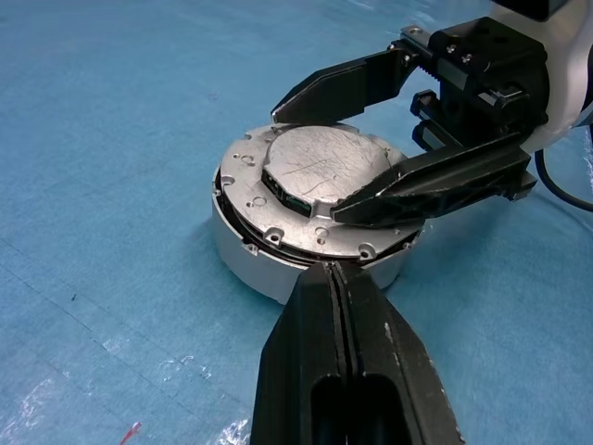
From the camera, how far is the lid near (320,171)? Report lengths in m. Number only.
0.146

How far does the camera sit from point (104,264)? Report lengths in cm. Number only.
15.7

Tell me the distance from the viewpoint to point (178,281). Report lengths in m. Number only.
0.158

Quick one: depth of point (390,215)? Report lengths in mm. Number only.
131

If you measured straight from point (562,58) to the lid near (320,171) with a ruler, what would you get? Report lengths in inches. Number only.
4.0

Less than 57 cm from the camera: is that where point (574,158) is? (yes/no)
Yes

